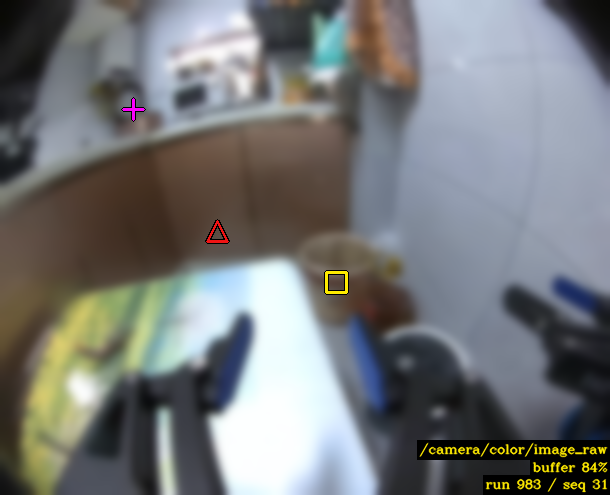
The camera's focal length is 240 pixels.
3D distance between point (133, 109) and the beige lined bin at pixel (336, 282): 66.4 in
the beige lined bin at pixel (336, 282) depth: 29.4 in
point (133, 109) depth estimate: 41.1 in
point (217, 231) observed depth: 43.7 in
